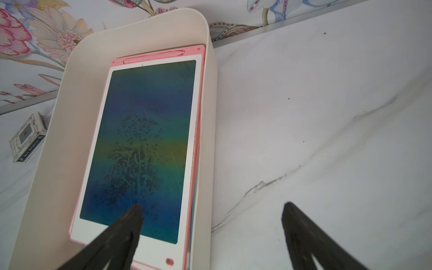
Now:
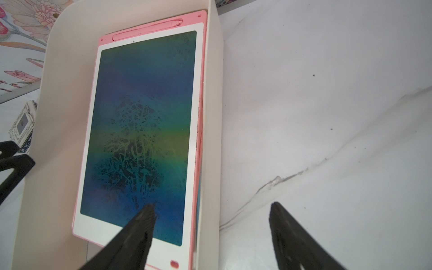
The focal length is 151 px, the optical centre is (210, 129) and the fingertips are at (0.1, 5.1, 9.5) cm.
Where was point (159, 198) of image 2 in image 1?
[158, 200]
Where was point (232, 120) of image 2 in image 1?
[224, 132]
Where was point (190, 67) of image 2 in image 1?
[190, 88]
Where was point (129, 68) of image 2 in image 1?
[137, 87]
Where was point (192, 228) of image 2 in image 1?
[187, 227]
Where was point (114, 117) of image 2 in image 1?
[120, 128]
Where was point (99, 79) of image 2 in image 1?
[108, 95]
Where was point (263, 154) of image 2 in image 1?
[249, 161]
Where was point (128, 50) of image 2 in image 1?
[136, 72]
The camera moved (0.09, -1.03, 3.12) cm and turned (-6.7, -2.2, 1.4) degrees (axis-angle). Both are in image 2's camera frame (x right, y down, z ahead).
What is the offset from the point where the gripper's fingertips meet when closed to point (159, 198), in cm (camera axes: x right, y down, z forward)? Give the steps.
In image 1: (158, 200)
Lens distortion: small
Corrected for the turn = (158, 200) rotated by (6.7, 2.2, -1.4) degrees = (168, 180)
Disparity in y = 180 - 198 = -18 px
Pixels from centre = 180 - 129 = 51 px
Depth = (focal length * move down - pixels from centre * move ahead) / disparity = (151 * (-1.03) - 51 * 3.12) / (-18) = (-155.53 - 159.12) / (-18) = -314.65 / (-18) = 17.5 cm
Right of the camera: about -6.0 cm
Down from the camera: about 7.4 cm
Offset = (right, down, depth) - fingertips = (-6.0, 7.4, 17.5) - (0.1, 5.1, 9.5) = (-6.1, 2.3, 8.0) cm
Would the fingertips close on that exact spot? no
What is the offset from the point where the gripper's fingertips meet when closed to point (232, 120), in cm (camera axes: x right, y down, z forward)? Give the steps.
In image 1: (224, 132)
Lens distortion: small
Corrected for the turn = (224, 132) rotated by (6.7, 2.2, -1.4) degrees = (230, 114)
Disparity in y = 114 - 120 = -6 px, too small to triangulate
Estimated depth: about 19.0 cm
Right of the camera = (x - centre x) * depth / focal length = (232 - 210) * 19.0 / 151 = 2.8 cm
Down from the camera = (y - centre y) * depth / focal length = (120 - 129) * 19.0 / 151 = -1.1 cm
Offset = (right, down, depth) - fingertips = (2.8, -1.1, 19.0) - (0.1, 5.1, 9.5) = (2.7, -6.2, 9.5) cm
Would the fingertips close on that exact spot? no
